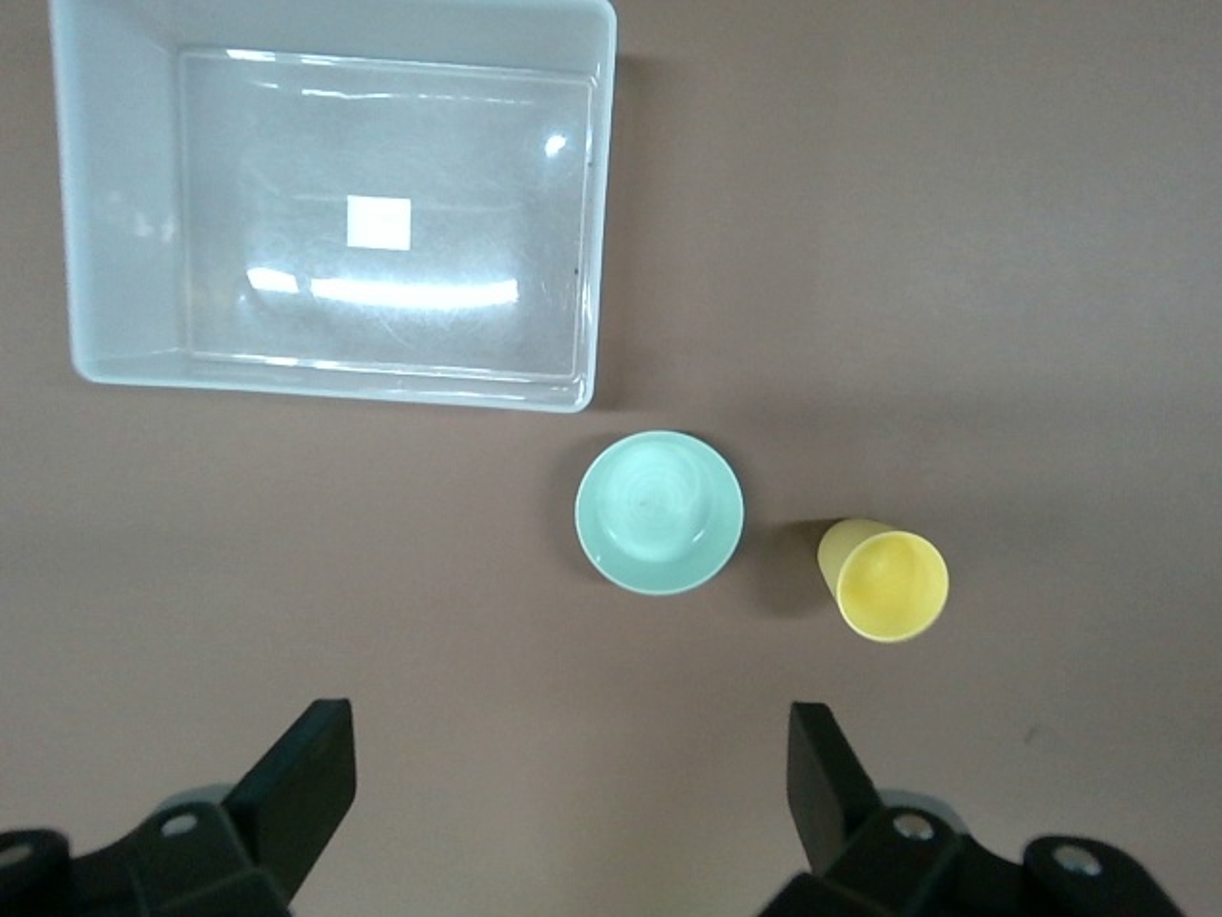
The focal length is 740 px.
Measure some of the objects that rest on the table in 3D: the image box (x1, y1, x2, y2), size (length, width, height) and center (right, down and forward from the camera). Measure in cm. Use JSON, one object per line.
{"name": "yellow cup", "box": [817, 520, 949, 642], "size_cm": [8.2, 7.7, 8.1], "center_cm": [19.4, 8.1, 54.1]}
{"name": "turquoise bowl", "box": [575, 430, 745, 596], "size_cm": [12.3, 11.8, 2.6], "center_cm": [3.6, 4.2, 56.3]}

